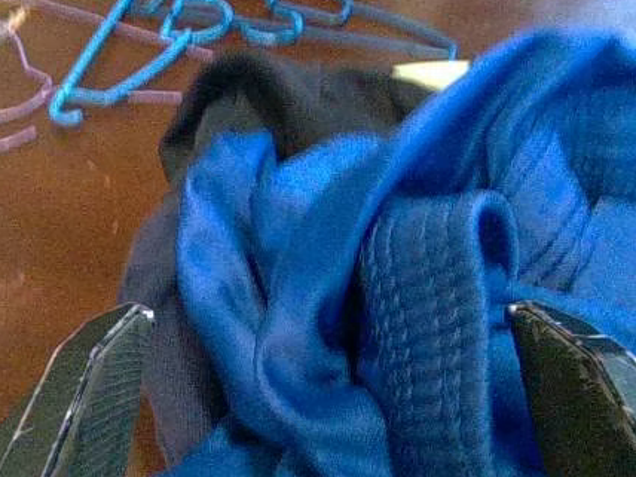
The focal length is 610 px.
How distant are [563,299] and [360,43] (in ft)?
1.476

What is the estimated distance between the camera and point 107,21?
567 millimetres

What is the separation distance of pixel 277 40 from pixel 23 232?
0.940 ft

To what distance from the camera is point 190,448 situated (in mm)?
176

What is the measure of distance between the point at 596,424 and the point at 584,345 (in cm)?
1.2

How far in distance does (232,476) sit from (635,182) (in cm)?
12.7

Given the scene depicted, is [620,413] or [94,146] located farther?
[94,146]

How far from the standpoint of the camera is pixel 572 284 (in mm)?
148

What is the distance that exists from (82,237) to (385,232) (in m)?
0.304

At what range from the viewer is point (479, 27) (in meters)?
0.569

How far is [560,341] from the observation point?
94 mm

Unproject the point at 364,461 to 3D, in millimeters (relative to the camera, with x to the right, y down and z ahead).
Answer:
(10, 47, 127)

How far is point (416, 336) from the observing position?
0.392 feet

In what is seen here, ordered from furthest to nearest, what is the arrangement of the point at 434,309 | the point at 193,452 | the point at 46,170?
the point at 46,170, the point at 193,452, the point at 434,309

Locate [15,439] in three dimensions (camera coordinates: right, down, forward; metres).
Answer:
(-0.037, 0.024, 0.070)

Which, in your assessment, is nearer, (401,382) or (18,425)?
(18,425)

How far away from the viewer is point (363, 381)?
137mm

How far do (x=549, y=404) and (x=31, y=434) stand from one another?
76 mm

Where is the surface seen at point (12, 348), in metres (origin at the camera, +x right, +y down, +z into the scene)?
(-0.169, 0.061, 0.323)

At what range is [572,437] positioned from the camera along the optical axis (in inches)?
3.45

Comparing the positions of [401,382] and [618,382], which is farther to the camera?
[401,382]

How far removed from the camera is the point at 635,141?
156 mm

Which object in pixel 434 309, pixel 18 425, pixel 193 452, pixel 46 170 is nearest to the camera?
pixel 18 425
